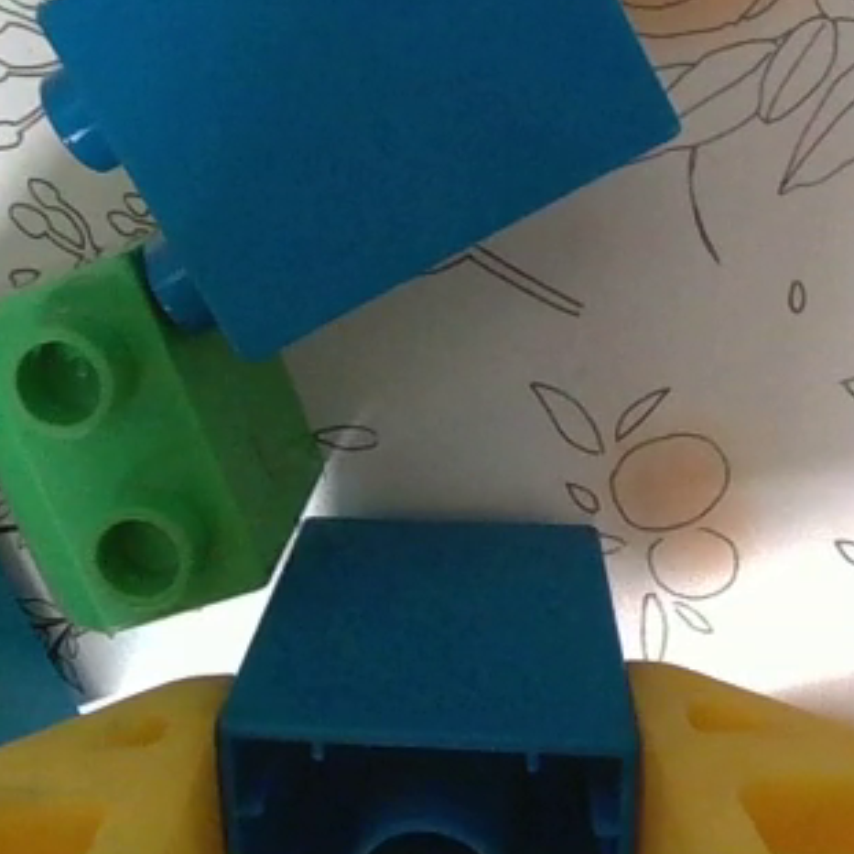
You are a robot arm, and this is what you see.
Q1. If a flashlight at the blue lego at (424,742) were aimed straight at the green lego at (157,462), which way across the photo would its beam point, right or left?
A1. Left

Q2. If every pixel's y were replaced by height minus y, which side would the green lego at (157,462) land on, left or right?
A2. Left

